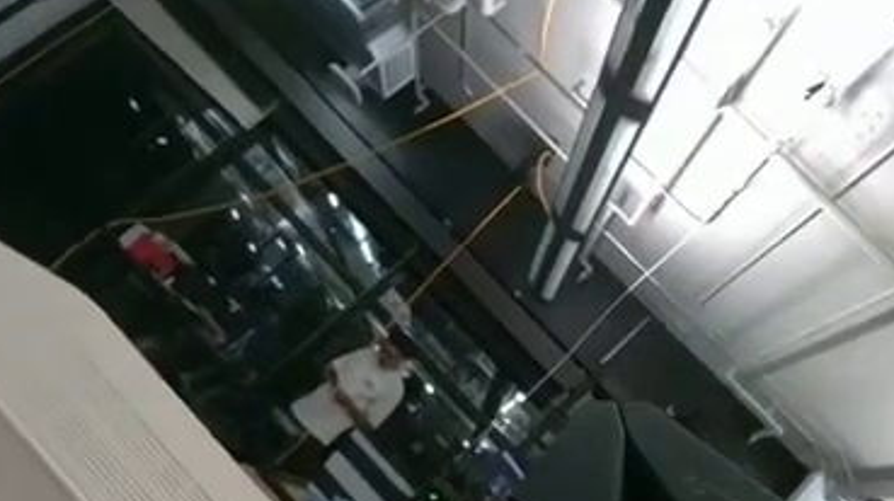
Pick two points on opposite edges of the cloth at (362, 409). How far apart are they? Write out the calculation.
Actual size ≈ 33.8 cm
Endpoints: (335, 382), (378, 425)
Size in pixels = √((378 - 335)² + (425 - 382)²) = 61 px
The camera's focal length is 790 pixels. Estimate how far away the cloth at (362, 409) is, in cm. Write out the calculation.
Depth = focal length · actual size / size in pixels = 790 · 33.8 / 61 = 437.7 cm
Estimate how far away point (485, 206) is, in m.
4.924
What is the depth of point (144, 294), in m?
4.321
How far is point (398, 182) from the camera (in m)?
4.866
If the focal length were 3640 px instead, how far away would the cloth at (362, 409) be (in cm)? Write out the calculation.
Depth = focal length · actual size / size in pixels = 3640 · 33.8 / 61 = 2016.9 cm
